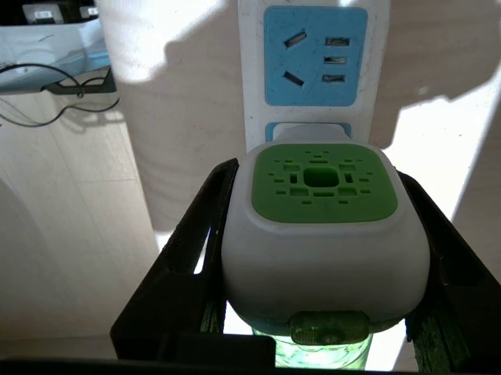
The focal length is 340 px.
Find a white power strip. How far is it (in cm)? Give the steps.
Location: (264, 113)
Edges: (242, 75), (379, 75)
Apparent size = 379 - 242 = 137 px
Real size ≈ 5.1 cm
Depth = focal length × real size / apparent size = 340 × 5.1 / 137 = 12.7 cm
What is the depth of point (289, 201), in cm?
8.1
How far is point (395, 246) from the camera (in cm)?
7.4
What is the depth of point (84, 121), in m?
1.057
